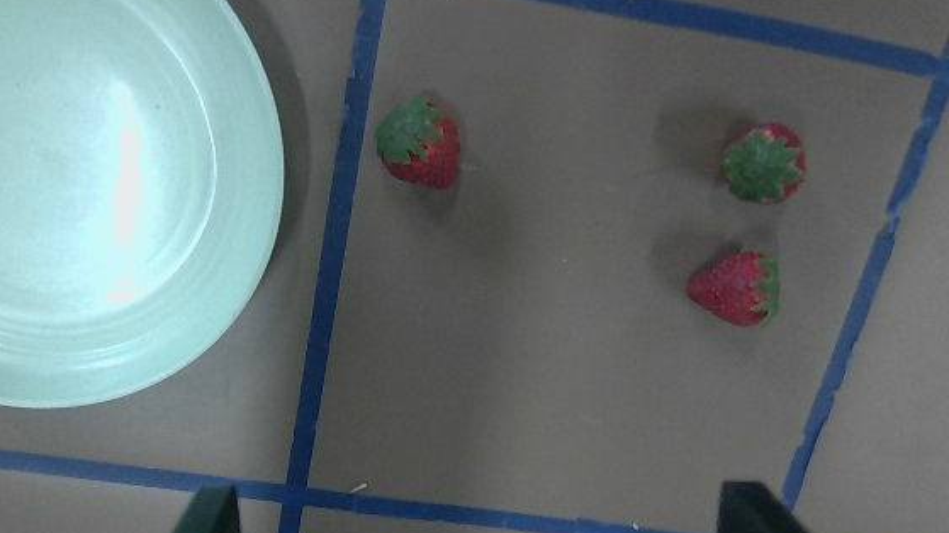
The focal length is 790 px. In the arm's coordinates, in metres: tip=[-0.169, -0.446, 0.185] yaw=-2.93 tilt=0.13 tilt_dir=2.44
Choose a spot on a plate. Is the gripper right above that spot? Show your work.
Plate: pixel (72, 134)
Where the gripper would land: (419, 268)
Gap right in the picture ≈ -0.134 m
Gap up in the picture ≈ 0.061 m
Picture right, in the arm's axes = (cos(yaw), sin(yaw)) = (cos(-2.93), sin(-2.93)) = (-0.978, -0.210)
Picture up, in the arm's axes = (-sin(yaw), cos(yaw)) = (0.210, -0.978)
Move = gap right × picture right + gap up × picture up = -0.134 × (-0.978, -0.210) + 0.061 × (0.210, -0.978) = (0.144, -0.032) m
Goal = tip + move = (-0.169, -0.446) + (0.144, -0.032) = (-0.025, -0.478) m
Length of the move = √(0.144² + (-0.032)²) = 0.148 m
Lined up (within 0.02 m)? 0.148 ≥ 0.02, so no
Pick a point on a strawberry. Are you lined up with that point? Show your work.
Strawberry: pixel (418, 134)
Where the gripper would land: (419, 268)
Gap right in the picture ≈ -0.001 m
Gap up in the picture ≈ 0.058 m
Picture right, in the arm's axes = (cos(yaw), sin(yaw)) = (cos(-2.93), sin(-2.93)) = (-0.978, -0.210)
Picture up, in the arm's axes = (-sin(yaw), cos(yaw)) = (0.210, -0.978)
Move = gap right × picture right + gap up × picture up = -0.001 × (-0.978, -0.210) + 0.058 × (0.210, -0.978) = (0.013, -0.057) m
Goal = tip + move = (-0.169, -0.446) + (0.013, -0.057) = (-0.156, -0.503) m
Length of the move = √(0.013² + (-0.057)²) = 0.058 m
Lined up (within 0.02 m)? 0.058 ≥ 0.02, so no
